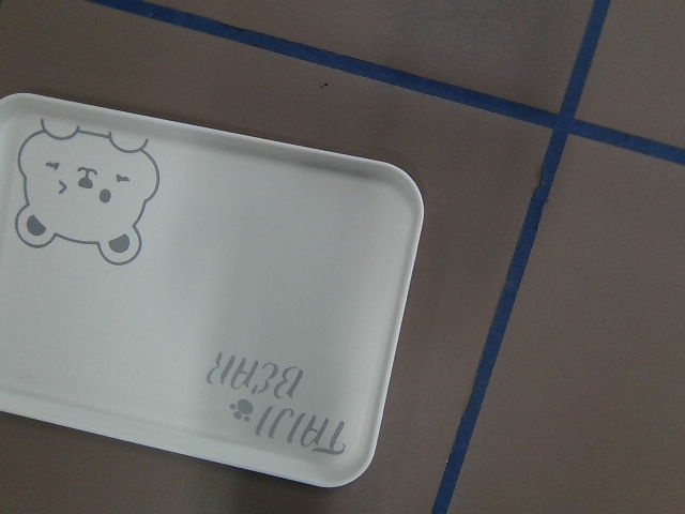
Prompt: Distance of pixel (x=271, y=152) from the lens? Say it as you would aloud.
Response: thirty-three centimetres

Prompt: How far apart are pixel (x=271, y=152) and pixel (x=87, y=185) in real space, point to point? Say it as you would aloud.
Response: thirteen centimetres

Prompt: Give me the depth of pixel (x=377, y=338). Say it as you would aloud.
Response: thirty-four centimetres

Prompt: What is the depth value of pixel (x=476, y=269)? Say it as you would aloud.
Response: thirty-three centimetres

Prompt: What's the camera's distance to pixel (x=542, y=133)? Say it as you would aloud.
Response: thirty-two centimetres

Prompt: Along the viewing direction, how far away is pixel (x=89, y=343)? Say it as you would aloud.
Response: thirty-five centimetres

